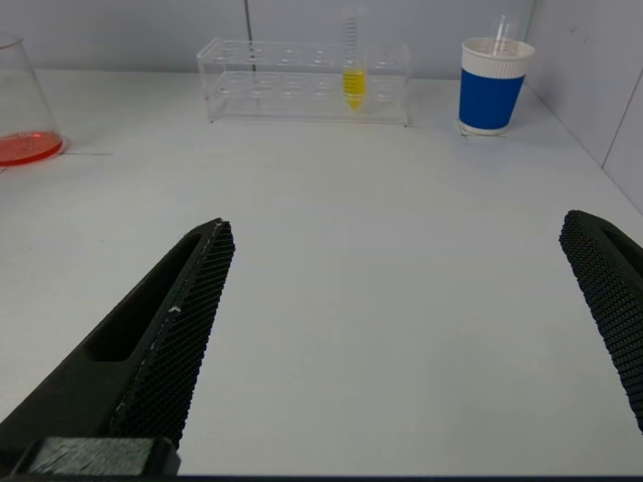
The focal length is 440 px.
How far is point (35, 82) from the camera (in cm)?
41.4
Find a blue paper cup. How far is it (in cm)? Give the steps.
Pixel: (492, 72)
Endpoints: (494, 134), (497, 55)
Apparent size = sqrt((497 - 494)^2 + (134 - 55)^2) = 79 px
Real size ≈ 8.9 cm
Distance = focal length * real size / apparent size = 440 * 8.9 / 79 = 49.6 cm
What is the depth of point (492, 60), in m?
0.444
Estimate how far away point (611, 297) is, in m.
0.098
